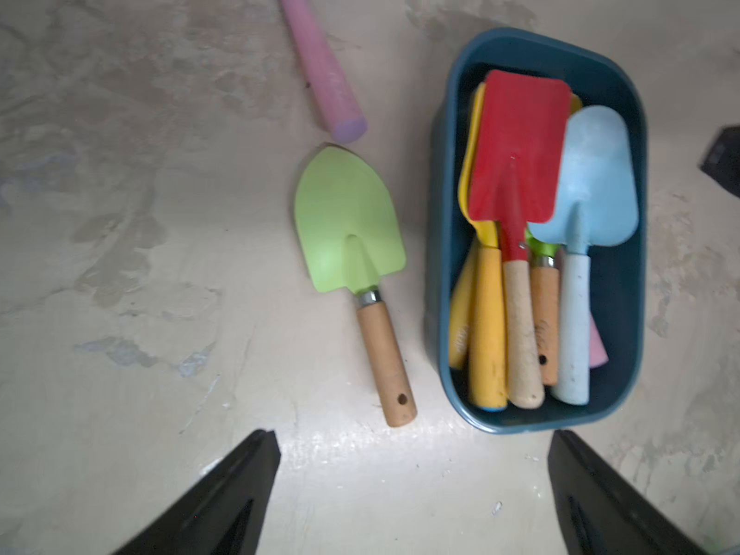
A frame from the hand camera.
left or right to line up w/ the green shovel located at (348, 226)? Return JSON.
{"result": "left"}

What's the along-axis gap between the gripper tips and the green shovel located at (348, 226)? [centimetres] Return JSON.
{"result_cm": 15.6}

